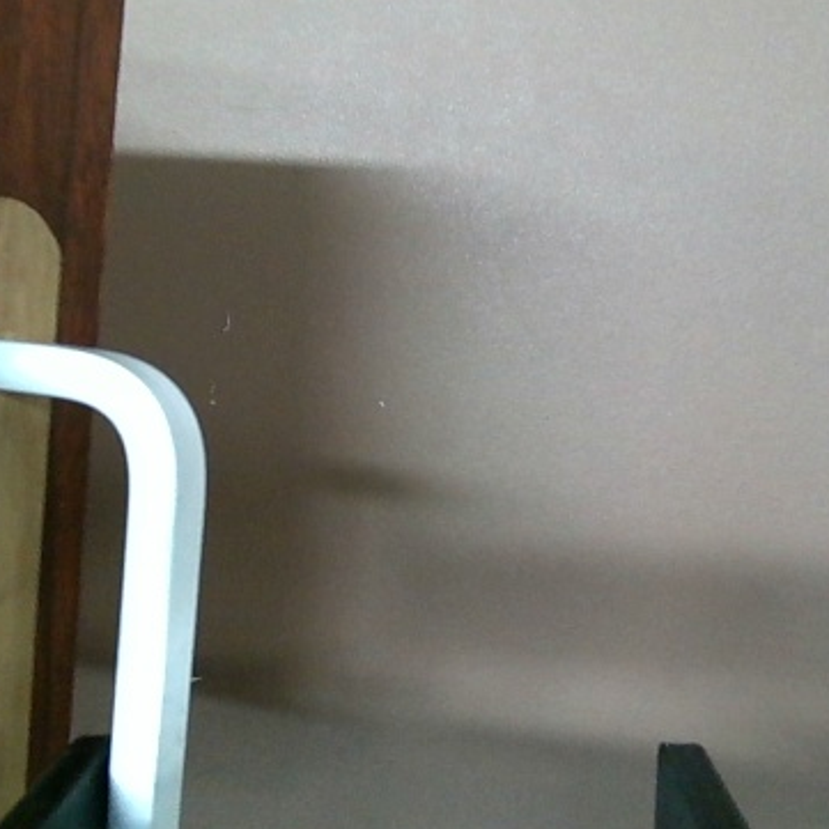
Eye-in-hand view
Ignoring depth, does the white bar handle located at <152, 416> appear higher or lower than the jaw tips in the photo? higher
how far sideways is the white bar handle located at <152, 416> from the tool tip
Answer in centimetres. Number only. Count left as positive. +3.3
